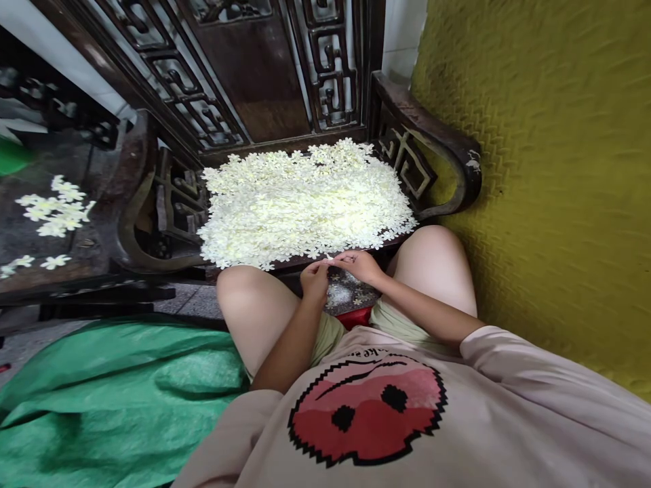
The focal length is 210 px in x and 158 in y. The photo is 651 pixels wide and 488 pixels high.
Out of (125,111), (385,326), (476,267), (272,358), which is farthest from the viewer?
(125,111)

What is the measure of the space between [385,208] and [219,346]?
60.8 centimetres

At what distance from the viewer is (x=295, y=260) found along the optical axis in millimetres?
565

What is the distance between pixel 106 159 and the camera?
50.5 centimetres

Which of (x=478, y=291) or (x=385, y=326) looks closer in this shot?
(x=385, y=326)

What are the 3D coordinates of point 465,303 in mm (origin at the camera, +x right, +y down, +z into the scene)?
(265, 150, 382)

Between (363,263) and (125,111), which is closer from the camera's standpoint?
(363,263)

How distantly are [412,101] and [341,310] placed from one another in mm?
858

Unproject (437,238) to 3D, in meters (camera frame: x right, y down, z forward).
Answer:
(0.229, -0.015, 0.416)

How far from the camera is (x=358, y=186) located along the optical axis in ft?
1.716

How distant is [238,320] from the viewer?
39.2 centimetres

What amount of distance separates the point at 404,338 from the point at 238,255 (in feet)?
1.431

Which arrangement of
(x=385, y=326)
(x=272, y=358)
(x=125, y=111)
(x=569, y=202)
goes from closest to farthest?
1. (x=569, y=202)
2. (x=272, y=358)
3. (x=385, y=326)
4. (x=125, y=111)

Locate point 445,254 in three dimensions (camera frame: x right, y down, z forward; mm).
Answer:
(238, 27, 403)

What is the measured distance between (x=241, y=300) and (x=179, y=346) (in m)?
0.365

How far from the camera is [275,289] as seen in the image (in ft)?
1.420

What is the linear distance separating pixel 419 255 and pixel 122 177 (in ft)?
1.975

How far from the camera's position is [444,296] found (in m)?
0.393

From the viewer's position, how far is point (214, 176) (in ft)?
2.253

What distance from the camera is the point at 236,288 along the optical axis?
409 mm

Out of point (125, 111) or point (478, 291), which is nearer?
point (478, 291)

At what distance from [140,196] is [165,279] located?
54.3 centimetres

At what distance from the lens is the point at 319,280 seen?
41.5 cm
